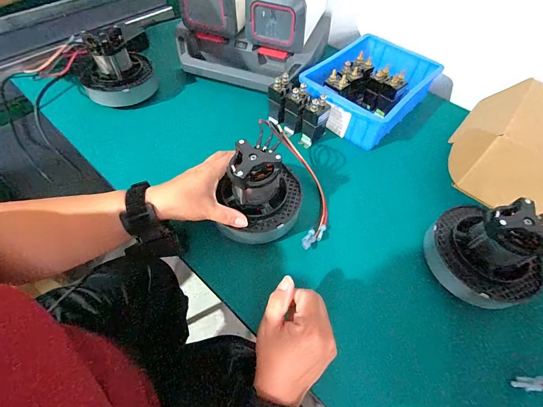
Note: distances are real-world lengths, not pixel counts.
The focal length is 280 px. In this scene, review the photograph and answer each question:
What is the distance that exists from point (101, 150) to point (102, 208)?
0.383 metres

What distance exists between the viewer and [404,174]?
0.474 metres

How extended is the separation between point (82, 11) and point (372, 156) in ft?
2.335

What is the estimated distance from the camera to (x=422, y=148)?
0.503 metres

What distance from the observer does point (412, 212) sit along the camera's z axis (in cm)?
43.2

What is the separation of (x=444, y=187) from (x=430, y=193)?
0.091 ft

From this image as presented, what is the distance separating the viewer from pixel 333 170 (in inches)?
18.13

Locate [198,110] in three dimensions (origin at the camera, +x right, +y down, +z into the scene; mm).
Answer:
(-159, -206, 618)

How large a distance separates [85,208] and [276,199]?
217 millimetres

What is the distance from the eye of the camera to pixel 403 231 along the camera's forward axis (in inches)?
16.25

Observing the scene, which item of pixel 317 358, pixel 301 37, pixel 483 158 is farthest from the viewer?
pixel 301 37

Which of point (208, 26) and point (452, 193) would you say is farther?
point (208, 26)

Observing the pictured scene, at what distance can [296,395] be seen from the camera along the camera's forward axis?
263mm

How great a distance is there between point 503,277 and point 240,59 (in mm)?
556

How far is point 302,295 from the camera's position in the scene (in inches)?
10.84

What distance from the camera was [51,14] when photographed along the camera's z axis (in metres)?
0.598

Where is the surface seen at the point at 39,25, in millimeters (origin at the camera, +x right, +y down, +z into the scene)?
(-477, -367, 586)

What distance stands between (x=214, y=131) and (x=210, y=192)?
35.1 centimetres

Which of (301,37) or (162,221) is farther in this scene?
(301,37)

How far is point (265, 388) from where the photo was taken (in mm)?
261

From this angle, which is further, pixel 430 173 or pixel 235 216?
pixel 430 173

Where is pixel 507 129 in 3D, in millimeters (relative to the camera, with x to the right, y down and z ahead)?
(312, -99, 359)

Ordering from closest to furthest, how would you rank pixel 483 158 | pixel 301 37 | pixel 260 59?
pixel 483 158 → pixel 301 37 → pixel 260 59
